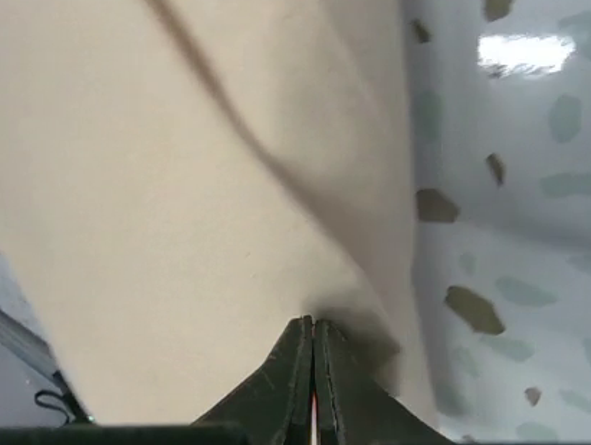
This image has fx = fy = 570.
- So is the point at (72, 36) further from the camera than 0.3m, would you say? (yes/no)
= No
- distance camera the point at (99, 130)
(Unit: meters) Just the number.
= 0.19
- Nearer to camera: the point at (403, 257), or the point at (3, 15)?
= point at (403, 257)
